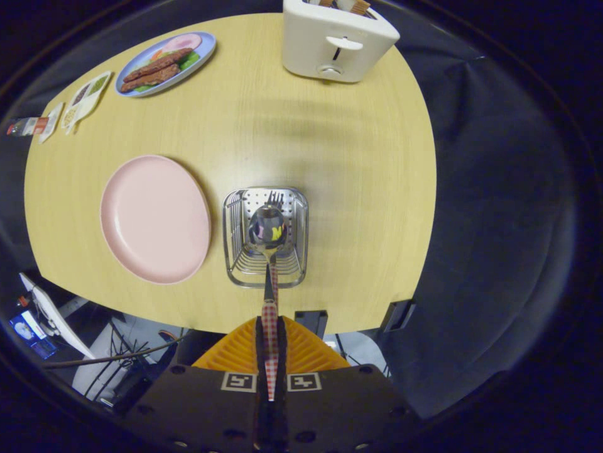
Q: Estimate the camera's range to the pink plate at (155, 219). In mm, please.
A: Estimated at 244 mm.
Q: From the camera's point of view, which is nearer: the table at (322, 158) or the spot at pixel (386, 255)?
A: The table at (322, 158) is closest.
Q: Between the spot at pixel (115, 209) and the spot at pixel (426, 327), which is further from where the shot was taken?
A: The spot at pixel (426, 327) is further away.
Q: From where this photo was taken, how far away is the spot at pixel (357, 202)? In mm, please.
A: 283 mm from the camera.
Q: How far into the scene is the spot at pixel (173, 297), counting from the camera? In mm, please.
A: The camera is 275 mm from the spot at pixel (173, 297).
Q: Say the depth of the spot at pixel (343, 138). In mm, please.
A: 263 mm or so.
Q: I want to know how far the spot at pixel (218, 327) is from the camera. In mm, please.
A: Its depth is about 299 mm.
